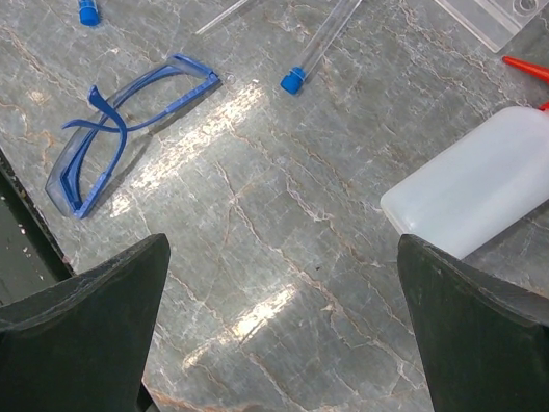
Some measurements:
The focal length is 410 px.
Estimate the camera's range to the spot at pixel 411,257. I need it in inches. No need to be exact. 5
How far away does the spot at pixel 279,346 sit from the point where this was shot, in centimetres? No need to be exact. 30
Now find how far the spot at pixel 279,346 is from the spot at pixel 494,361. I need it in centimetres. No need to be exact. 23
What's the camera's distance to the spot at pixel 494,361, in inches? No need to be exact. 3
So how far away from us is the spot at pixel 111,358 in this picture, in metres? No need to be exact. 0.10
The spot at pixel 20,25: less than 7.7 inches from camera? No.
